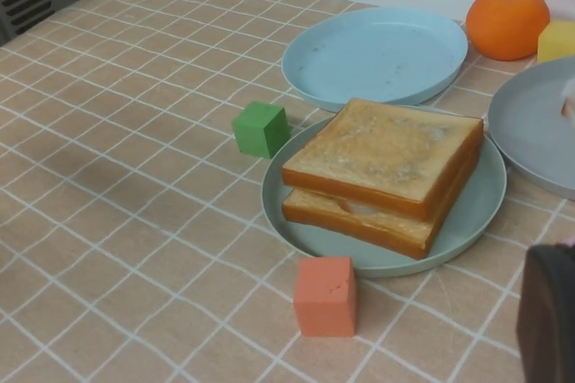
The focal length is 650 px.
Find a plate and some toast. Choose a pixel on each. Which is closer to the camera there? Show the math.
Plate: pixel (382, 55), depth ≈ 67.6 cm
Toast: pixel (382, 159), depth ≈ 47.4 cm
Comparison: 47.4 < 67.6
Closer to the camera: toast
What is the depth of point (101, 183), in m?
0.585
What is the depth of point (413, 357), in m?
0.395
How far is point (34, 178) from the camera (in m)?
0.606
